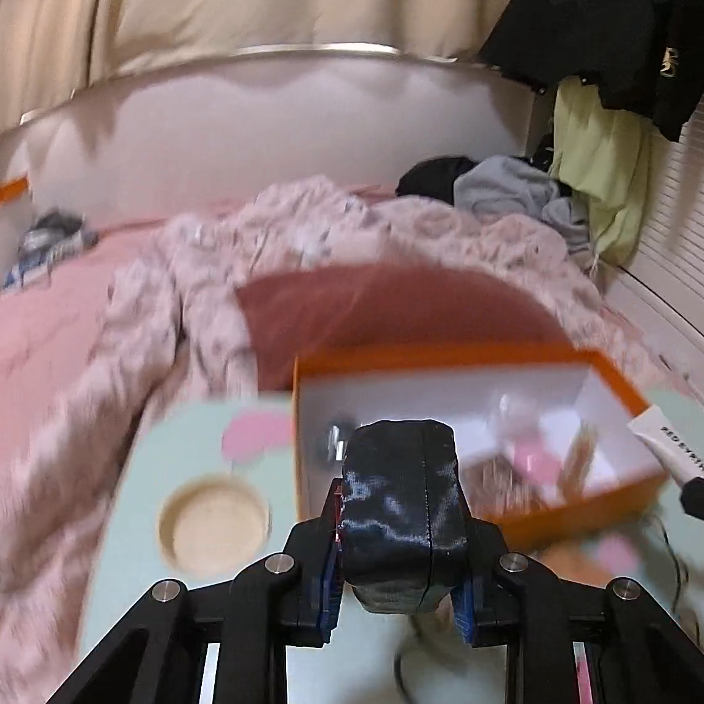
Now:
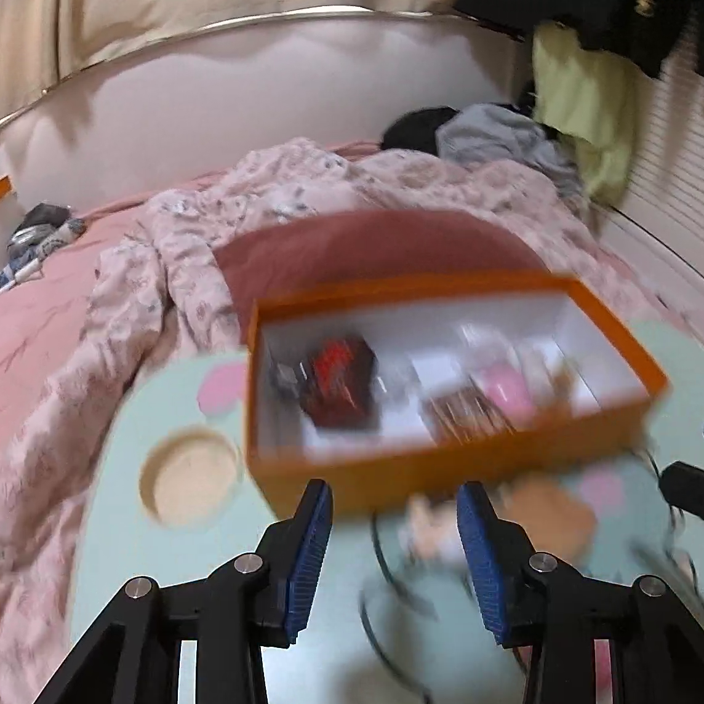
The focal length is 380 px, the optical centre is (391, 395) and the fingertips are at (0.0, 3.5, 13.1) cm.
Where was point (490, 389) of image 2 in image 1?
[517, 460]
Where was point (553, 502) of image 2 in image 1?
[577, 570]
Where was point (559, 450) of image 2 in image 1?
[582, 522]
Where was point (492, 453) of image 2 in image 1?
[520, 523]
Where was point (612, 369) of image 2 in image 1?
[630, 442]
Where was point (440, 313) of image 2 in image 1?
[473, 382]
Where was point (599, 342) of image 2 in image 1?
[619, 415]
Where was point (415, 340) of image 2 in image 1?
[447, 406]
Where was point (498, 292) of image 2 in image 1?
[525, 363]
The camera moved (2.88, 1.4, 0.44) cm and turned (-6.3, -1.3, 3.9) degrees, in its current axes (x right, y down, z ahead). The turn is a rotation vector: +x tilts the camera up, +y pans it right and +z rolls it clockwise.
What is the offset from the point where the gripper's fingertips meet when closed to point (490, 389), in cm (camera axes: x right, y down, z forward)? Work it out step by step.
Same point in image 1: (517, 460)
Lens distortion: too large to triangulate
Depth by eye ≈ 25.6 cm
Right of the camera = (x − centre x) × depth / focal length = (490 − 391) × 25.6 / 380 = 6.7 cm
Down from the camera = (y − centre y) × depth / focal length = (389 − 395) × 25.6 / 380 = -0.4 cm
From the fingertips = (right, down, depth) − fingertips = (6.7, -0.4, 25.6) − (0.0, 3.5, 13.1) = (6.7, -3.9, 12.5) cm
Is that point where the fingertips would close? no
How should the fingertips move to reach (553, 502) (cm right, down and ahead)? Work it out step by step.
Same point in image 1: (577, 570)
Lens distortion: too large to triangulate
Depth by eye ≈ 17.5 cm
Right of the camera ≈ 8.2 cm
Down from the camera ≈ 5.4 cm
From the fingertips = (right, down, depth) − fingertips = (8.2, 5.4, 17.5) − (0.0, 3.5, 13.1) = (8.2, 1.9, 4.4) cm
Is that point where the fingertips would close? no
